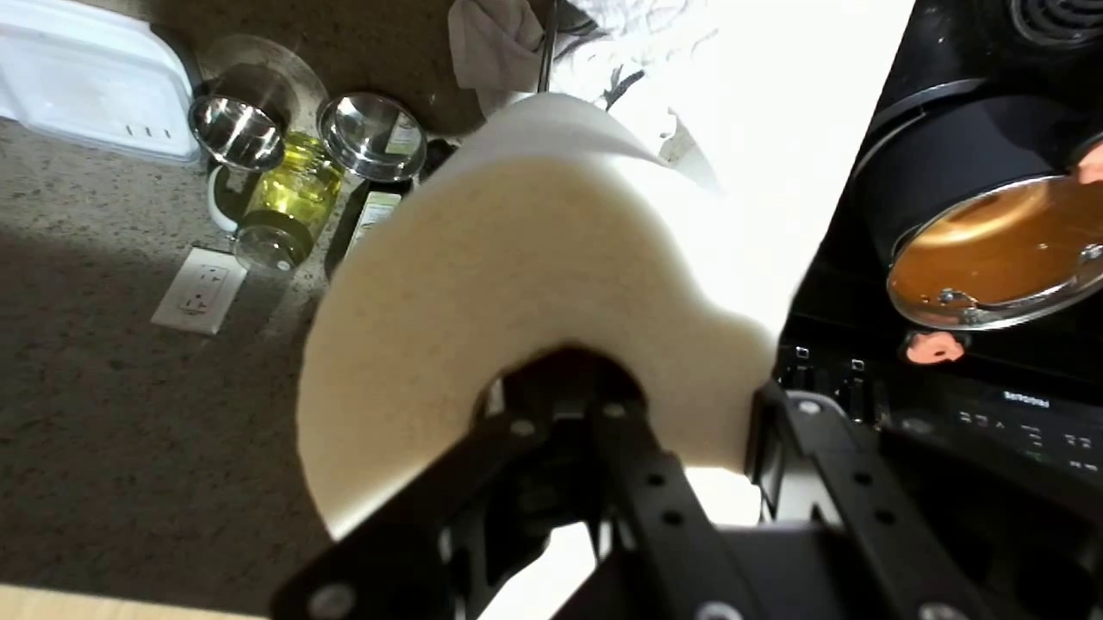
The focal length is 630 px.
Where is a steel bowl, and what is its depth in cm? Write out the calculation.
Location: (369, 130)
Edges: (320, 137), (425, 137)
Size in pixels = 425 − 320 = 105 px
Actual size ≈ 12.8 cm
Depth = focal length × actual size / size in pixels = 630 × 12.8 / 105 = 76.8 cm
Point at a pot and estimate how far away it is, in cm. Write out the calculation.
Location: (1017, 268)
Edges: (960, 104), (1018, 323)
Size in pixels = √((1018 − 960)² + (323 − 104)²) = 227 px
Actual size ≈ 24.9 cm
Depth = focal length × actual size / size in pixels = 630 × 24.9 / 227 = 69.1 cm
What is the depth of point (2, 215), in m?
0.72
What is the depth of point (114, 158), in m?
0.81
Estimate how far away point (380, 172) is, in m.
0.81
